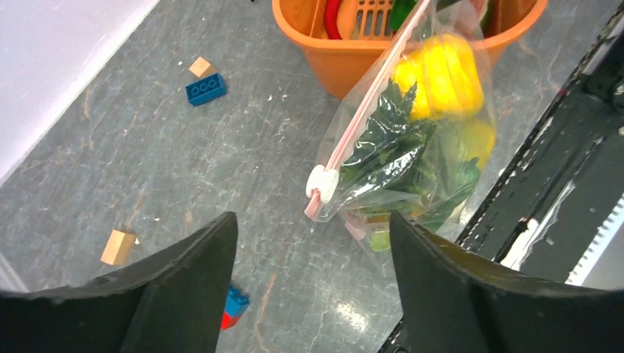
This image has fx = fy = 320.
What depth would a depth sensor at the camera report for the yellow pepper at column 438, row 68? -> In camera coordinates, the yellow pepper at column 438, row 68 has a depth of 21.8cm.
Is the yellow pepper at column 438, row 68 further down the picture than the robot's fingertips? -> No.
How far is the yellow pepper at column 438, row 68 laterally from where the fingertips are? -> The arm's lateral step to align the jaws with the yellow pepper at column 438, row 68 is 8.7cm to the right.
